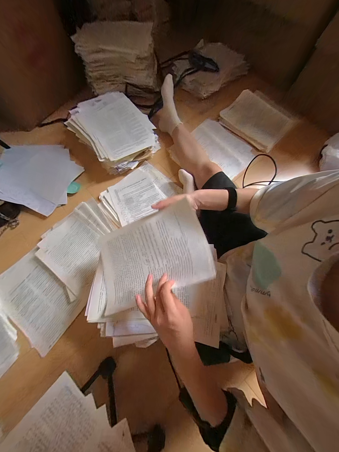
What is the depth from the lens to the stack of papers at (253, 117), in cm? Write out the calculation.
Opposite edges: (232, 103), (282, 137)
Real size parallel to the image plane ≈ 29.9 cm
Apparent size = sqrt((282 - 232)^2 + (137 - 103)^2) = 60 px
Focal length ≈ 150 px
Depth = focal length * real size / apparent size = 150 * 29.9 / 60 = 74.8 cm
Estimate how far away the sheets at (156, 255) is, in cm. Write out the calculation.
Opposite edges: (104, 278), (207, 240)
Real size parallel to the image plane ≈ 24.8 cm
Apparent size = sqrt((207 - 104)^2 + (278 - 240)^2) = 110 px
Depth = focal length * real size / apparent size = 150 * 24.8 / 110 = 33.8 cm
